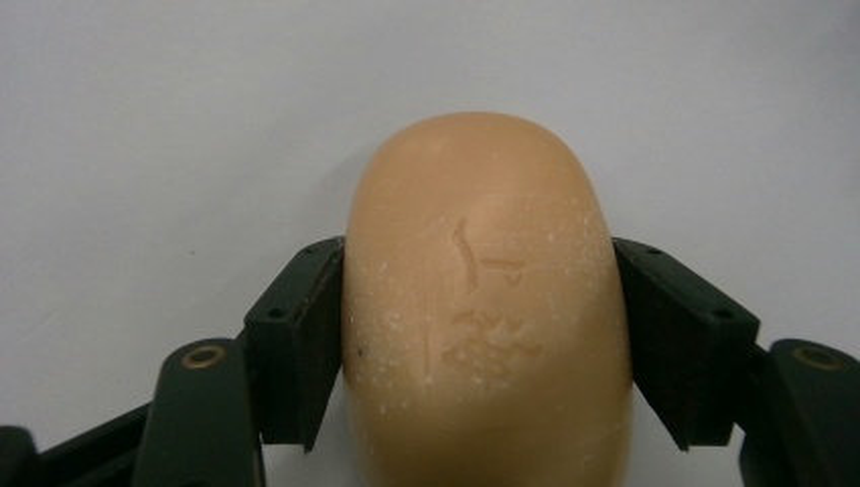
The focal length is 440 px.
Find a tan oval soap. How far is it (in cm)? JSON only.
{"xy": [487, 356], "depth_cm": 7.1}
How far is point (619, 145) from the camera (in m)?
0.13
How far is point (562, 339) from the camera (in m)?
0.07
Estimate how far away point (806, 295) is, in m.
0.12
